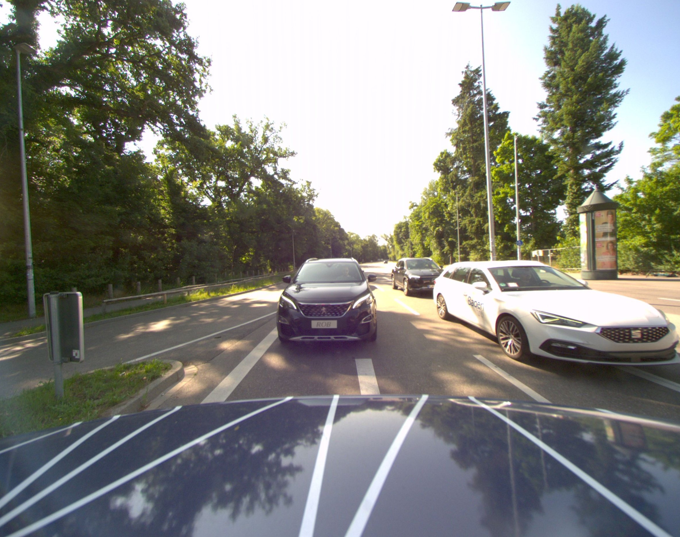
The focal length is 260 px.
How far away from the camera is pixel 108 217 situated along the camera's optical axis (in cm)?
1390

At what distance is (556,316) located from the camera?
3.51m

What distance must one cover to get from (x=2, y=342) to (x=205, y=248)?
50.1 ft

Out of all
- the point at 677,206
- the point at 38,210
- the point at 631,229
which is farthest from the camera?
the point at 631,229

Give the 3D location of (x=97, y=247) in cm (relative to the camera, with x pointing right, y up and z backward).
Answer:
(-1245, 109, -1326)

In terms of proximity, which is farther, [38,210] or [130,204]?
[130,204]

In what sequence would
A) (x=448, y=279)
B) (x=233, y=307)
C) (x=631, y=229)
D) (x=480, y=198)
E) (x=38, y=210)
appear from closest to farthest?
(x=448, y=279), (x=233, y=307), (x=38, y=210), (x=631, y=229), (x=480, y=198)

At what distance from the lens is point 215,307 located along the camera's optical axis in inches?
432

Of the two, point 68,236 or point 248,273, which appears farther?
point 248,273

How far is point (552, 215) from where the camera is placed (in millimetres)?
30608

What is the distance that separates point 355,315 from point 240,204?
1100 inches

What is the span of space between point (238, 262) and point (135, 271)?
1728cm

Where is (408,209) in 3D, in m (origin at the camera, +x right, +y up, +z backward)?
(18.92, 16.35, -72.77)

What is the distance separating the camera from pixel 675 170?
16321 mm

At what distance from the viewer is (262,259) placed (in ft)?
138

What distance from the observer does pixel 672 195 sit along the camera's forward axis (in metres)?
15.7

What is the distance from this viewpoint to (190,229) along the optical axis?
22.0 meters

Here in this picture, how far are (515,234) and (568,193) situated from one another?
25.5ft

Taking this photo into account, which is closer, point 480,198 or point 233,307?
point 233,307

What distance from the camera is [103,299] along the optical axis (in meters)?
14.4

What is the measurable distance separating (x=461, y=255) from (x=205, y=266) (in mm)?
39162

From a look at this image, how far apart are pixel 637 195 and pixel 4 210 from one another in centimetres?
3208

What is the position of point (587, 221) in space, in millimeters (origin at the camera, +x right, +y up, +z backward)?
(14593, 2806, -15667)
